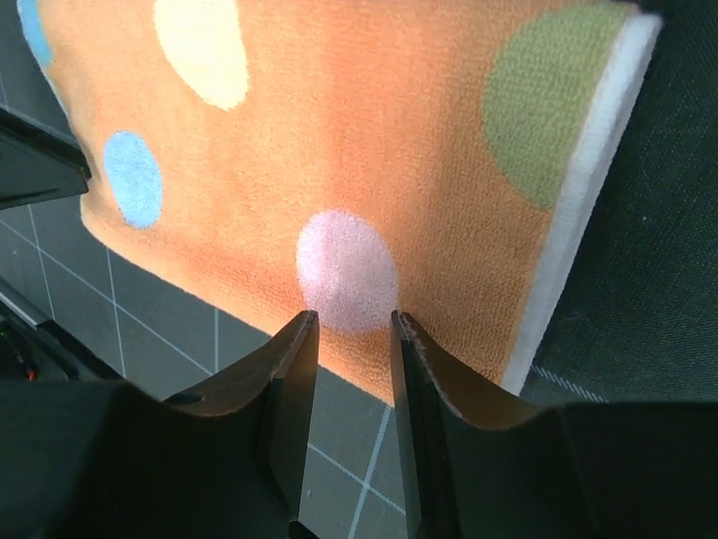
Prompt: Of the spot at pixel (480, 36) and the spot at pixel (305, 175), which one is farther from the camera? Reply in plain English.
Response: Of the two, the spot at pixel (305, 175) and the spot at pixel (480, 36), the farther is the spot at pixel (305, 175).

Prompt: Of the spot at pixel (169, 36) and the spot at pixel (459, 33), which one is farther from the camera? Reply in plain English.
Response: Of the two, the spot at pixel (459, 33) and the spot at pixel (169, 36), the farther is the spot at pixel (169, 36).

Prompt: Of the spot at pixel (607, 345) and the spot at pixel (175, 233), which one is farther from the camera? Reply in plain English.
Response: Of the two, the spot at pixel (175, 233) and the spot at pixel (607, 345), the farther is the spot at pixel (175, 233).

